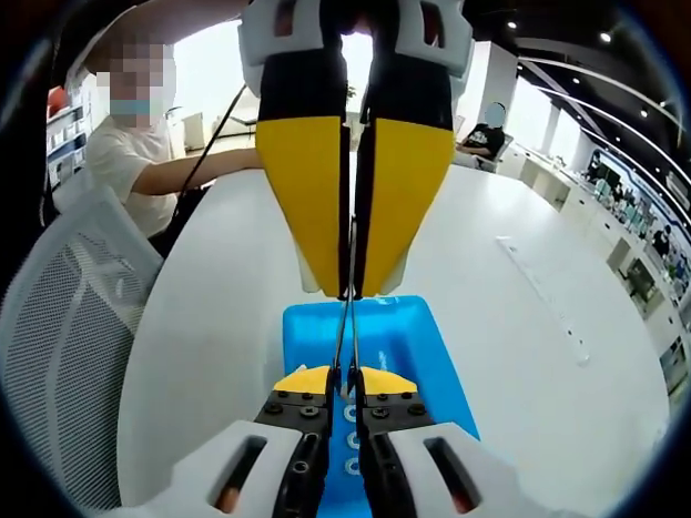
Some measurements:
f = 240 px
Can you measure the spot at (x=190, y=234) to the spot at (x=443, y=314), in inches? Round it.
15 in

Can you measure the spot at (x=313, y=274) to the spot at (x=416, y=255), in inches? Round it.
11 in

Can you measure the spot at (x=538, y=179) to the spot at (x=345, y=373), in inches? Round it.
127 in

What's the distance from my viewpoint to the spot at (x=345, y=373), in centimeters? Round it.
19 cm

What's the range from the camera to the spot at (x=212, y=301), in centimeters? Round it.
23 cm

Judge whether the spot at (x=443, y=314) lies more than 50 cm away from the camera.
no

